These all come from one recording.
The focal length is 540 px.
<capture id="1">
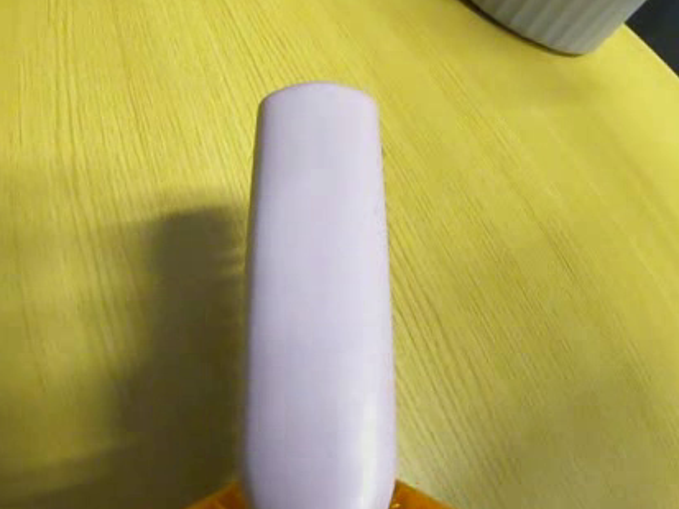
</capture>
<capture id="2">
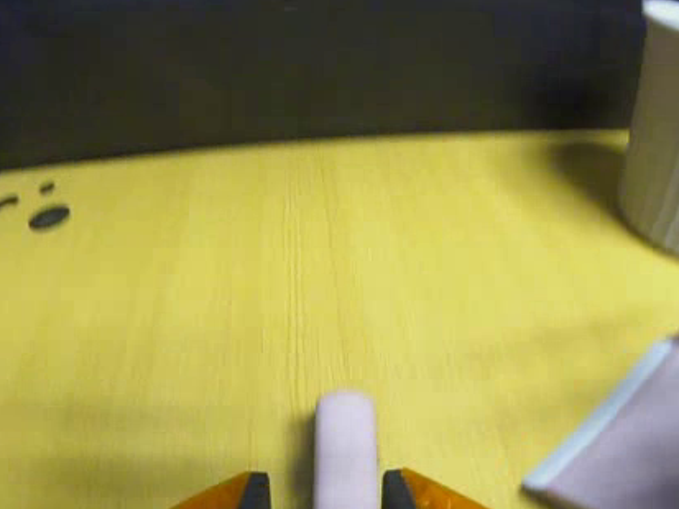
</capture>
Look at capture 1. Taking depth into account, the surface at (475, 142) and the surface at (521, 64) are 13.5cm apart.
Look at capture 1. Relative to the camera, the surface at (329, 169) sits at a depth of 14.0cm.
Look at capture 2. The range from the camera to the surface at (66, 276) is 46.8cm.
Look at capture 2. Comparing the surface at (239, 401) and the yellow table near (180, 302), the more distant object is the yellow table near (180, 302).
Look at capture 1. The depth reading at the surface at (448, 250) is 27.4cm.
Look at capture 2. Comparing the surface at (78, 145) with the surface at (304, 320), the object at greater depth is the surface at (78, 145).
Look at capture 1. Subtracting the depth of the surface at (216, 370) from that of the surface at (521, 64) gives 18.6cm.
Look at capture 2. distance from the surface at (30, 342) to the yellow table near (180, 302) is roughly 14.3cm
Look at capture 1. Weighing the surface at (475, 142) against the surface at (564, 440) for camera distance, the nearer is the surface at (564, 440).
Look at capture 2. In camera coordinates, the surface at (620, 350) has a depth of 39.4cm.
